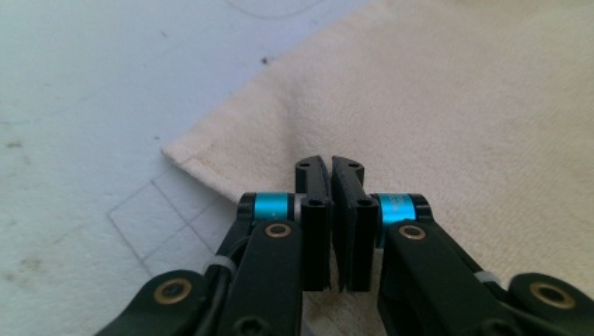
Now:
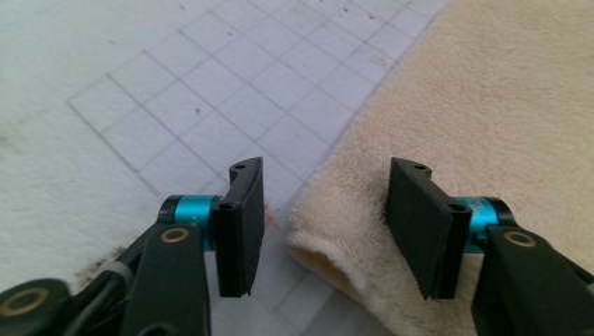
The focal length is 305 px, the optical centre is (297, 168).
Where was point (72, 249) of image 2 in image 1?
out of view
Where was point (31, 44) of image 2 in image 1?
[74, 139]
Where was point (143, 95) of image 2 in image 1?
[190, 210]
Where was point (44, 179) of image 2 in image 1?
[78, 321]
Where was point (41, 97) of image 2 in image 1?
[80, 208]
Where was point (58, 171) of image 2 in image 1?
[94, 310]
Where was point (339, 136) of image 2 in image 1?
hidden
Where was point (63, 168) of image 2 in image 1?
[101, 306]
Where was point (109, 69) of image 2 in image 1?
[154, 173]
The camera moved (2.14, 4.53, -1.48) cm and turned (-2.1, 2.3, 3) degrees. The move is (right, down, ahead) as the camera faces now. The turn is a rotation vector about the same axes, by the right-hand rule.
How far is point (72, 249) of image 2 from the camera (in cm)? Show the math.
In image 1: out of view, so can't triangulate
Estimated depth ≈ 10.0 cm
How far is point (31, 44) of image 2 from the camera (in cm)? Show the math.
In image 1: (74, 139)
Lens distortion: small
With the camera's turn undone = (74, 139) rotated by (2.1, -2.3, -3) degrees = (52, 139)
Parallax in y = 139 − 44 = 95 px
Pixels from centre = 139 − 168 = -29 px
Depth = (focal length × move down − pixels from centre × move ahead) / parallax = (305 × 4.53 − (-29) × (-1.48)) / 95 = (1381.65 − 42.92) / 95 = 1338.73 / 95 = 14.1 cm
